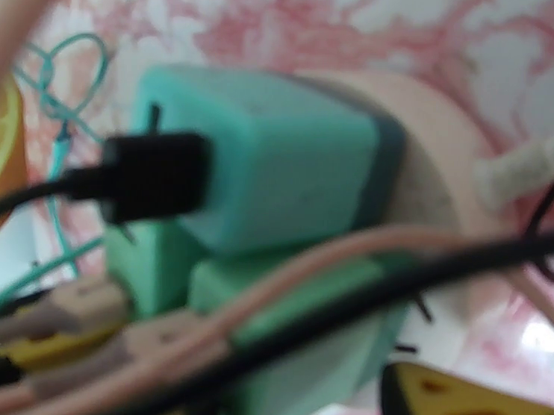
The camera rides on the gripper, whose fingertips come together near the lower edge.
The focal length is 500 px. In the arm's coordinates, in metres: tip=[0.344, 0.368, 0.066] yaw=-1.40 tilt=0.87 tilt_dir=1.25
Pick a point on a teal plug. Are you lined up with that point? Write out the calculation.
Teal plug: at (323, 375)
Where the gripper would land if lowered straight down: (342, 375)
Error right in the picture ≈ -0.004 m
Error up in the picture ≈ -0.002 m
Picture right, in the arm's axes = (cos(yaw), sin(yaw)) = (cos(-1.40), sin(-1.40)) = (0.170, -0.985)
Picture up, in the arm's axes = (-sin(yaw), cos(yaw)) = (0.985, 0.170)
Move = error right × picture right + error up × picture up = -0.004 × (0.170, -0.985) + (-0.002) × (0.985, 0.170) = (-0.003, 0.004) m
Target = tip + move = (0.344, 0.368) + (-0.003, 0.004) = (0.341, 0.372) m
Distance to move = √((-0.003)² + 0.004²) = 0.005 m
Lined up (within 0.02 m)? 0.005 < 0.02, so yes
